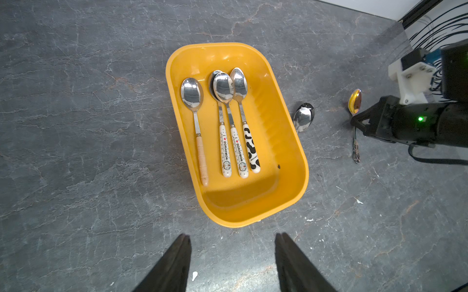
The cow-patterned handle located at (252, 153) lies at roughly 27.8 centimetres from the camera.
The lateral correction needed for the cow-patterned handle located at (252, 153) is to the right.
Measured from the fingertips, the small steel spoon located at (223, 88) is 23.7 centimetres away.
